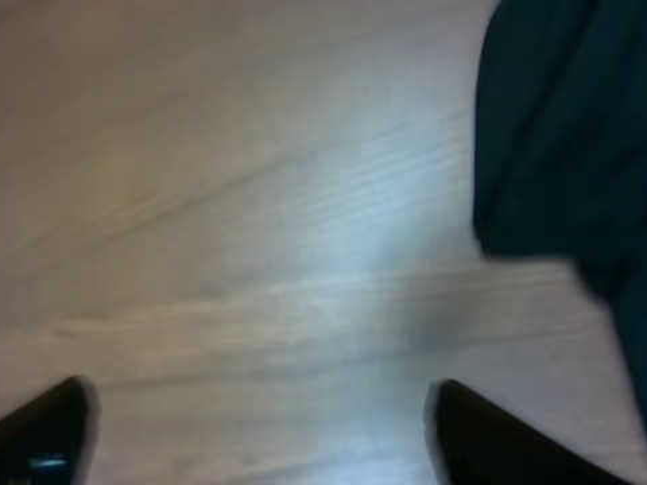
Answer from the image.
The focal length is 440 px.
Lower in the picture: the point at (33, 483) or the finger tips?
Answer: The point at (33, 483) is lower in the picture.
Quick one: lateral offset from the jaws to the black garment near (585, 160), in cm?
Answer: For the black garment near (585, 160): 24 cm right.
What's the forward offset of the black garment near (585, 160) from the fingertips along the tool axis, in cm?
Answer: Roughly 25 cm ahead of the tips.
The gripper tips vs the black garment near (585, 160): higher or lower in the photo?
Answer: The gripper tips are lower in the photo.
